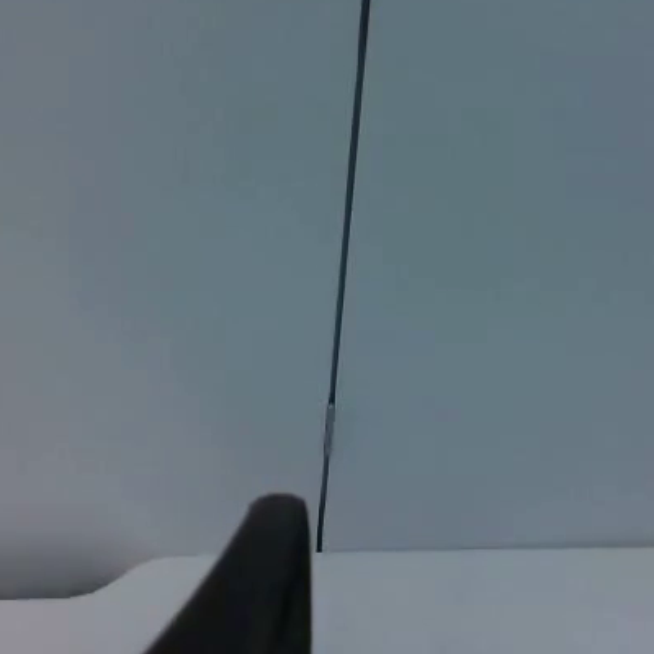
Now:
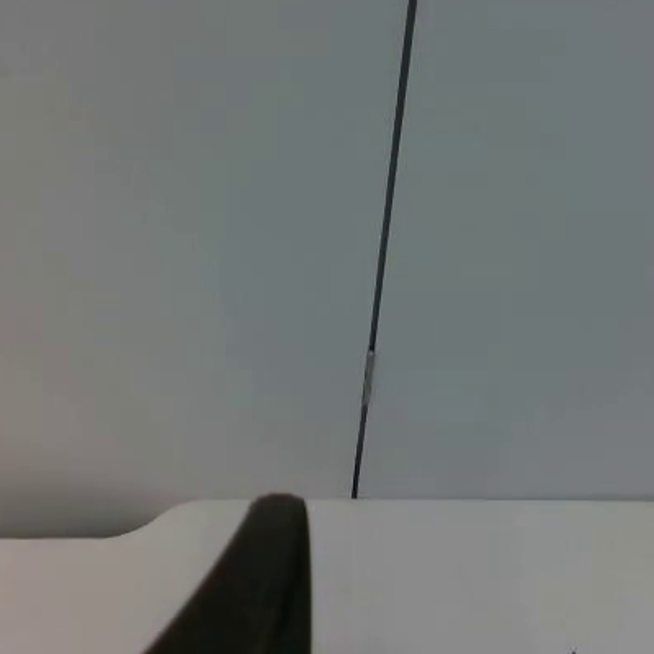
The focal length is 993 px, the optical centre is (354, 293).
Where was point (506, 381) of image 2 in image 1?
[464, 431]
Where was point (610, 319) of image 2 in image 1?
[562, 368]
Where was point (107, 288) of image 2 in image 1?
[70, 347]
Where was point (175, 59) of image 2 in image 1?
[135, 126]
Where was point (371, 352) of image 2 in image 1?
[332, 404]
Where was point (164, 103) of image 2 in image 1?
[124, 168]
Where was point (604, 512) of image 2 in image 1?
[565, 559]
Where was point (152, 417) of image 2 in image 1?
[117, 474]
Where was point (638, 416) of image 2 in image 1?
[594, 462]
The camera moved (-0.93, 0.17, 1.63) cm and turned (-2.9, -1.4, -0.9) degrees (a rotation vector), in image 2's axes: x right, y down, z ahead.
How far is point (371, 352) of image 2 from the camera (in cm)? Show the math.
In image 1: (332, 404)
Lens distortion: small
With the camera's turn undone = (332, 404) rotated by (2.9, 1.4, 0.9) degrees = (355, 353)
Parallax in x = 355 - 371 = -16 px
Pixels from centre = 355 - 354 = 1 px
Depth = (focal length × move right - pixels from centre × move ahead) / parallax = (993 × (-0.93) - 1 × 1.63) / (-16) = (-923.49 - 1.63) / (-16) = -925.12 / (-16) = 57.8 cm
